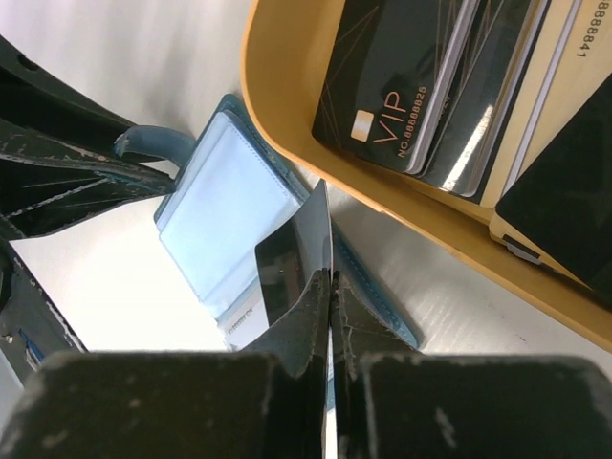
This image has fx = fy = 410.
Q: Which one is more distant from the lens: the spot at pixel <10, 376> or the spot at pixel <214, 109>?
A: the spot at pixel <10, 376>
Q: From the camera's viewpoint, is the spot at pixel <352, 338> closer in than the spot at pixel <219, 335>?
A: yes
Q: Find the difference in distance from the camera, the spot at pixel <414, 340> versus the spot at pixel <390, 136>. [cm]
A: ~2.5 centimetres
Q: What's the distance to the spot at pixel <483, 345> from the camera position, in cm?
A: ~15.9 centimetres
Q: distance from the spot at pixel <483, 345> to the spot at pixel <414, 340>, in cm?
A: ~2.9 centimetres
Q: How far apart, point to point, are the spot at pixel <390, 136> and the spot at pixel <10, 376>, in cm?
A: ~49.7 centimetres
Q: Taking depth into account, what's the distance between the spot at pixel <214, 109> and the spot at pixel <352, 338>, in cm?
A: ~18.6 centimetres
